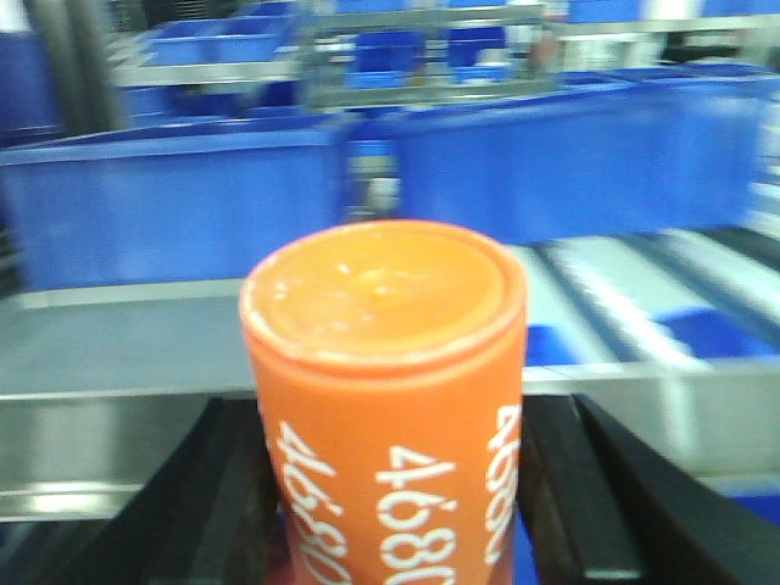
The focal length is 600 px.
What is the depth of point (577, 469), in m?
0.09
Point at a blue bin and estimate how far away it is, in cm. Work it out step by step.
Location: (190, 201)
Edges: (11, 215), (343, 191)
Apparent size = sqrt((343 - 11)^2 + (215 - 191)^2) = 333 px
True size: about 33.2 cm
Depth = focal length * true size / apparent size = 600 * 33.2 / 333 = 59.8 cm
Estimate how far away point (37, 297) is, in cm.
63.2
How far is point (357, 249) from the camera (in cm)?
10.4
